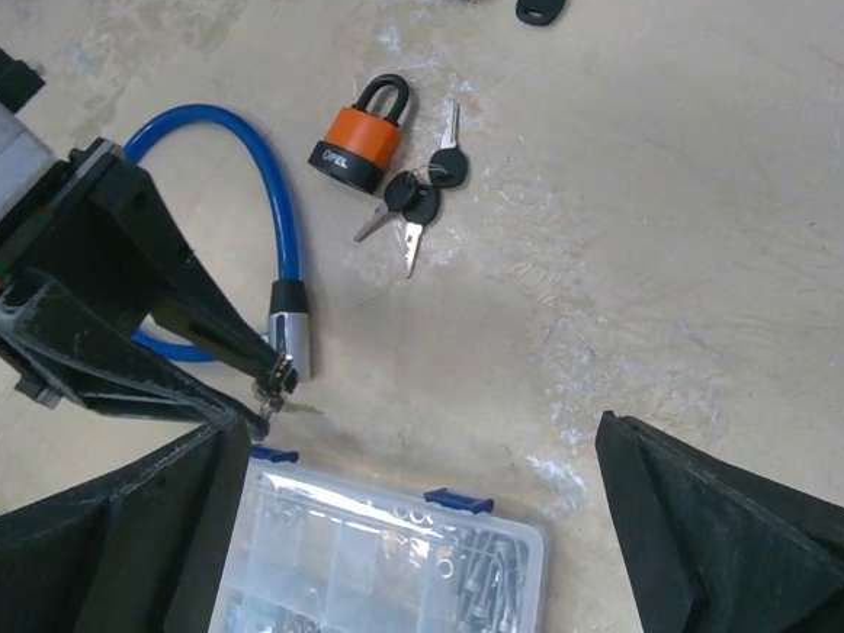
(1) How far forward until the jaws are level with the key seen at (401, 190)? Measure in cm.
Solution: Looks like 22.6 cm.
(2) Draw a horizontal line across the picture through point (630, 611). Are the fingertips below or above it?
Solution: In the picture, the fingertips are above point (630, 611).
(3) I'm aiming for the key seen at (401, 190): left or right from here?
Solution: Left, that's it.
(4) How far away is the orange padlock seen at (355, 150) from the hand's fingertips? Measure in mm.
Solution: 257 mm in a straight line.
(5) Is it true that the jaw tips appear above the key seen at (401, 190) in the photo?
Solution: No.
